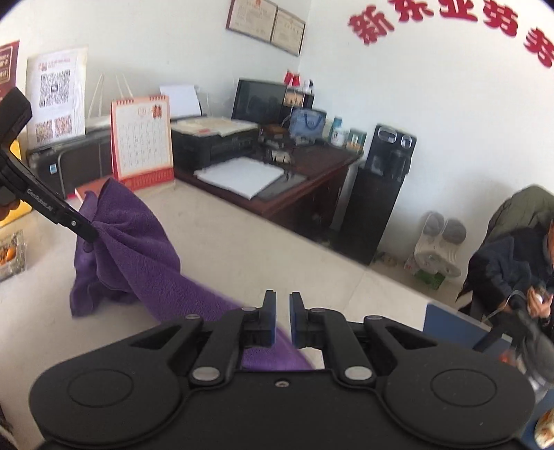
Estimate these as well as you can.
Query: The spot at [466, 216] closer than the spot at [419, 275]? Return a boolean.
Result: true
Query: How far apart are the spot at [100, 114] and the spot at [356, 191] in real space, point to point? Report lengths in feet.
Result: 5.0 ft
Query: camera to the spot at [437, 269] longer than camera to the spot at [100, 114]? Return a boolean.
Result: true
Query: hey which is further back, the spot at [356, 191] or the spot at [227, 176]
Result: the spot at [356, 191]
